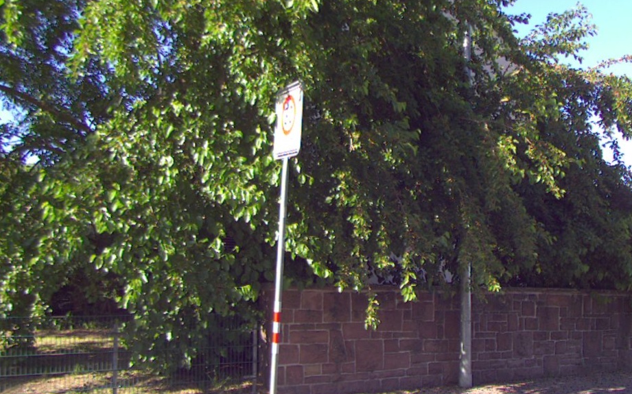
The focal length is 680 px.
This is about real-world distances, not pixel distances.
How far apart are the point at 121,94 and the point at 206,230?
193 cm

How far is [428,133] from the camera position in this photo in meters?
8.61

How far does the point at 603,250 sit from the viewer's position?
36.8 ft

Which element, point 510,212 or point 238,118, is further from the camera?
point 510,212

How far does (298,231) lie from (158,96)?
7.40 feet

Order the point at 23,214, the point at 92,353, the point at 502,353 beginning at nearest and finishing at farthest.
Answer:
the point at 23,214
the point at 92,353
the point at 502,353

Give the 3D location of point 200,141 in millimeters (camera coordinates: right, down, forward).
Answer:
(-1190, -547, 7211)

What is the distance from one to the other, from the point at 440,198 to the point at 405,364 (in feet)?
8.21

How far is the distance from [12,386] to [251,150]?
153 inches

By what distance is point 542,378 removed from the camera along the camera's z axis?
32.3 feet

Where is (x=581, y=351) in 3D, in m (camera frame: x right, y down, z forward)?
(4.58, 2.55, 11.24)

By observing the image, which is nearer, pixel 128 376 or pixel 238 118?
pixel 238 118

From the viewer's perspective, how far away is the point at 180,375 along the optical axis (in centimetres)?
844

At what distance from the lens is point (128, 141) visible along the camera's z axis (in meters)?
8.09

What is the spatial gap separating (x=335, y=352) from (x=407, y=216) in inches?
97.6

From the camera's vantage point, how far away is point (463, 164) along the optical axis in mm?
8862

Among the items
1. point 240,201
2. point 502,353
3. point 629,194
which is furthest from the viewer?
point 629,194

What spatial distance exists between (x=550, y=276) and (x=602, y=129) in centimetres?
268

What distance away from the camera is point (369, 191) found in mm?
8426

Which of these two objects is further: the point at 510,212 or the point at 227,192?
the point at 510,212

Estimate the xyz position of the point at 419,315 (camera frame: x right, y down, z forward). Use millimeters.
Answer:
(1529, 1662, 9727)

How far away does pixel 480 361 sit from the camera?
10195 mm

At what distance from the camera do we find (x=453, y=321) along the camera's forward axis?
32.7 feet
